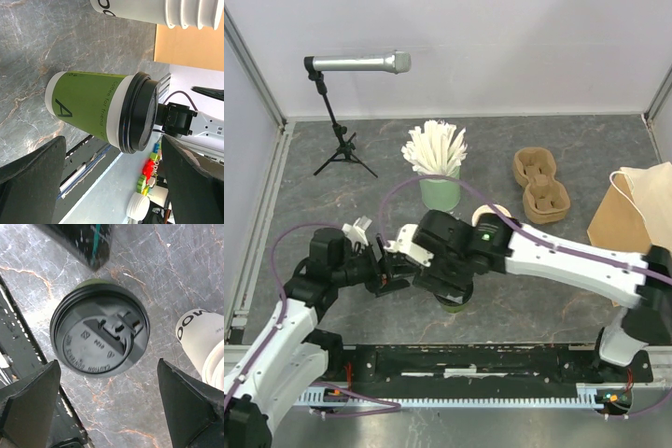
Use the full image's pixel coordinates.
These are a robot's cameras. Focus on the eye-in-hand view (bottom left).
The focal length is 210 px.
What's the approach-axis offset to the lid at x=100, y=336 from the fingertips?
3.3 cm.

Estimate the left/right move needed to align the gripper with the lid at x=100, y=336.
0.7 cm to the left.

